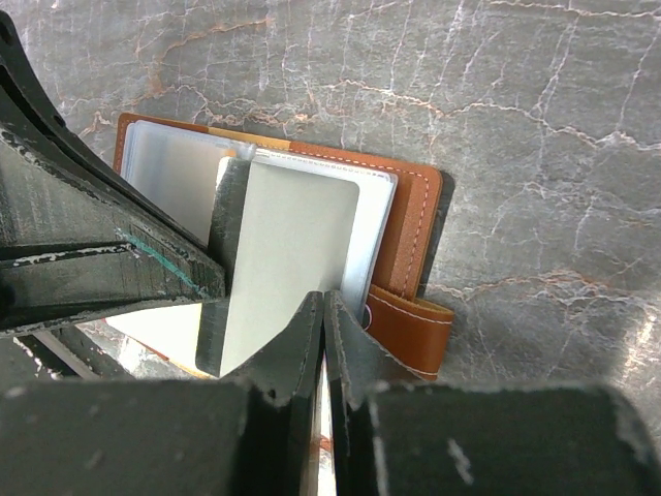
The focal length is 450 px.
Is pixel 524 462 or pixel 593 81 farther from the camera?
pixel 593 81

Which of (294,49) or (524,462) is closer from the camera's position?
(524,462)

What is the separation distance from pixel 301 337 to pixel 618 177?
3.66 inches

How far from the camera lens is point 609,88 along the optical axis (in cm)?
11.8

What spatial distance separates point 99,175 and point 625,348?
0.554ft

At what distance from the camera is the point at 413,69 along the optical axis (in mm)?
145

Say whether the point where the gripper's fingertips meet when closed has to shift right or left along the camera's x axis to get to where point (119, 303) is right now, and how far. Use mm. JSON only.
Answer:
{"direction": "left", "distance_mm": 72}

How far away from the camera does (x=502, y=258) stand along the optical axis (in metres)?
0.13

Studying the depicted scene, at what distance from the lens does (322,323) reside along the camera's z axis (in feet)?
0.37

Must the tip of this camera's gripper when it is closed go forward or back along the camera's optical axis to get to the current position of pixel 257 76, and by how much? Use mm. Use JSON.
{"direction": "forward", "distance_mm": 28}

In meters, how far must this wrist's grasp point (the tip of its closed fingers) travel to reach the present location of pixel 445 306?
0.04

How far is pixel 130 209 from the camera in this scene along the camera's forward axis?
0.486 ft

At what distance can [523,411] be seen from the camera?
0.03 metres

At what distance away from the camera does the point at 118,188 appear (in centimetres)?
15.4

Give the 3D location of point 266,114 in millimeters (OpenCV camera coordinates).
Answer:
(-25, -53, 175)

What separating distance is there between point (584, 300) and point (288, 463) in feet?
0.33

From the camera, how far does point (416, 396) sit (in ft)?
0.11

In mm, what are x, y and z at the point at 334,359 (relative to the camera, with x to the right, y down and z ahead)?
(1, 22, 88)

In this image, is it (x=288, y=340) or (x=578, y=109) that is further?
(x=578, y=109)

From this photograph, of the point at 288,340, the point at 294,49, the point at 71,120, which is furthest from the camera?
the point at 71,120

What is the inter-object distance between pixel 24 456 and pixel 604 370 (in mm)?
131

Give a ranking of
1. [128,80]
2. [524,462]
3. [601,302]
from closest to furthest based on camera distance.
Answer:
[524,462]
[601,302]
[128,80]

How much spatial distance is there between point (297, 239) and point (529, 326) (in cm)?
7.9

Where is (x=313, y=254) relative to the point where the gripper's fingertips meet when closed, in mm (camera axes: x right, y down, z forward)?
(-4, -15, 6)

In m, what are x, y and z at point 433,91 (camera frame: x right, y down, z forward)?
(0.033, -0.050, 0.142)

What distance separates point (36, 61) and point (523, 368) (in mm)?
303

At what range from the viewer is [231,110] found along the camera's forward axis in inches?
7.28
